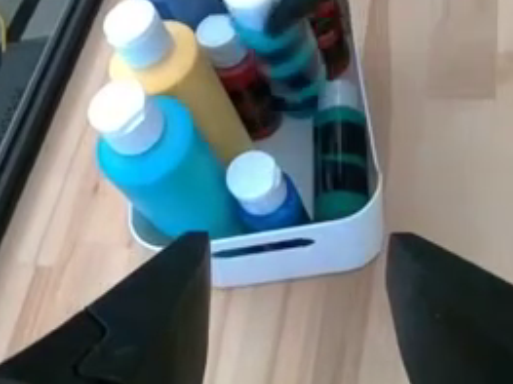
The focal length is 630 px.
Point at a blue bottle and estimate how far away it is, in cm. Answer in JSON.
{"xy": [158, 162], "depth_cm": 28.6}
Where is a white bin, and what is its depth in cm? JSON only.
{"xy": [320, 248], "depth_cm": 34.0}
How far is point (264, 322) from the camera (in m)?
0.379
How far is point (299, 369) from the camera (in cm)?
35.9
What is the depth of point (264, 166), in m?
0.314
